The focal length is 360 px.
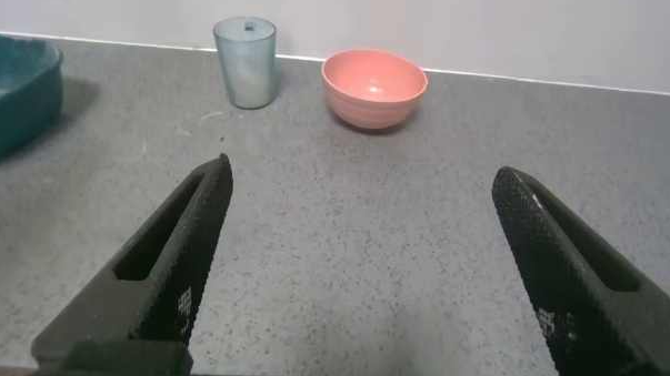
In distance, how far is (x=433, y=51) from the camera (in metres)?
0.66

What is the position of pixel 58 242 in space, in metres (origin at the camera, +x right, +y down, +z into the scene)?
(-0.278, 0.055, 0.356)

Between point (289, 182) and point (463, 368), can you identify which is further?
point (289, 182)

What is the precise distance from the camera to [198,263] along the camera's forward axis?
0.291 ft

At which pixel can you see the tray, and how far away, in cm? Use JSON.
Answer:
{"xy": [18, 92], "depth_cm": 40.2}

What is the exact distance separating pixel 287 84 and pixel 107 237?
359 mm

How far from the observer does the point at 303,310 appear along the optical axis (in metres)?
0.33

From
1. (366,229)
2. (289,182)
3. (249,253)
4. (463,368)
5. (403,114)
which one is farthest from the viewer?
(403,114)

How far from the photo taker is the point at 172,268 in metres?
0.07

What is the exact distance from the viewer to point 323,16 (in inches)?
24.59

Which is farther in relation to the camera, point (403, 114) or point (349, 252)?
point (403, 114)

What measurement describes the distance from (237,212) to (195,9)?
430 mm

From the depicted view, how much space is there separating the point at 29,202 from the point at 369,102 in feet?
1.32

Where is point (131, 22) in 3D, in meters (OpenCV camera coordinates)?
(-0.367, -0.299, 0.644)

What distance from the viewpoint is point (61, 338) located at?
6.0 cm

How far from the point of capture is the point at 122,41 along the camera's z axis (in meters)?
0.67

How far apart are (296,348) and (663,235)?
445 mm

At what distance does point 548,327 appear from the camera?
0.287 ft
